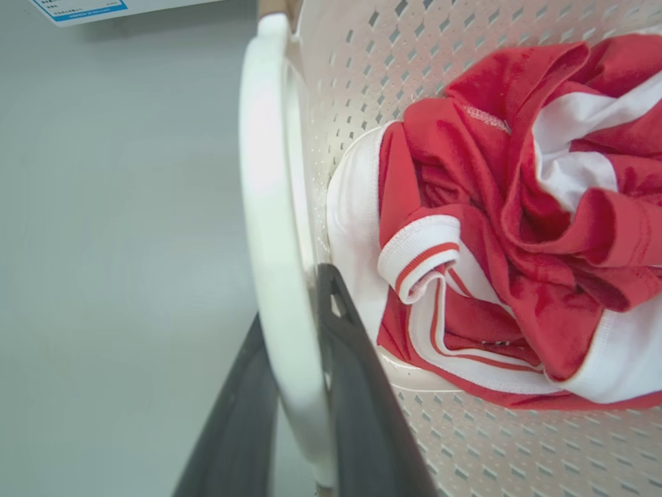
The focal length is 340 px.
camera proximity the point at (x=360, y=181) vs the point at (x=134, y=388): the point at (x=360, y=181)
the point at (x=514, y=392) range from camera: 0.18 m
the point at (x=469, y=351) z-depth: 0.18 m
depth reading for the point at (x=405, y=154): 0.17 m
